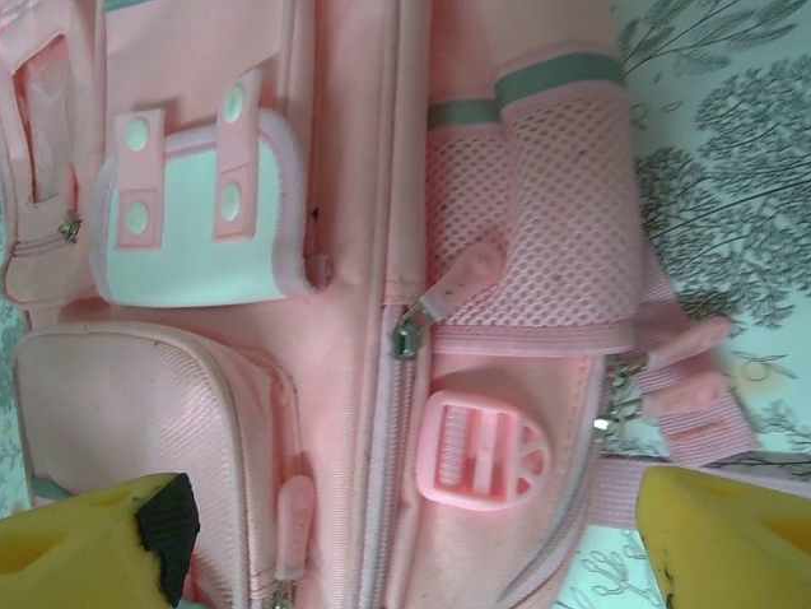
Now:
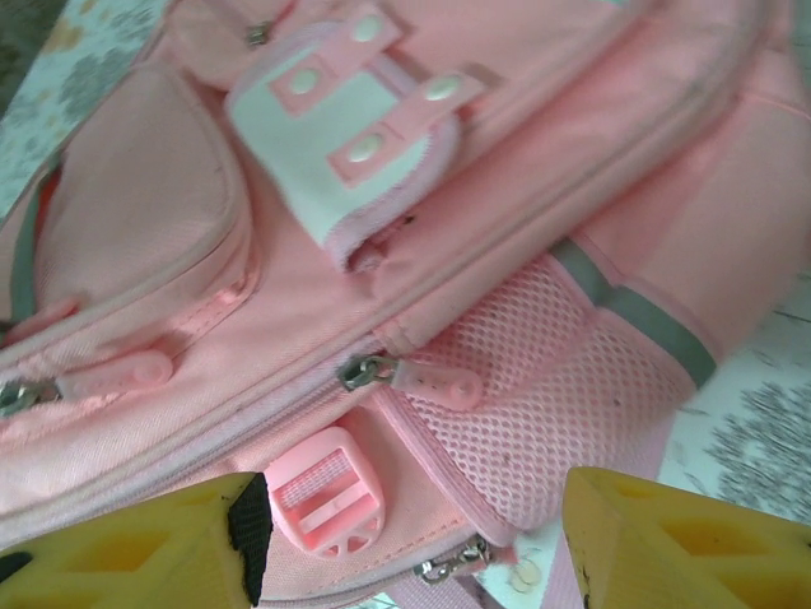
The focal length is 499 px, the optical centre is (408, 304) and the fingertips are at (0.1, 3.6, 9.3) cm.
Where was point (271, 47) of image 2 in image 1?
[87, 223]
